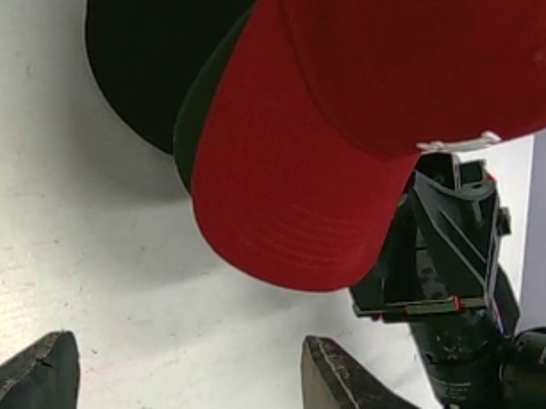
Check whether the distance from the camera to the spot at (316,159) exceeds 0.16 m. Yep
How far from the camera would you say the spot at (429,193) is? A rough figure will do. 0.40 m
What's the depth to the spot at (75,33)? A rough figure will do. 0.35 m
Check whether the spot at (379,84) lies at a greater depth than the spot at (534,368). Nope
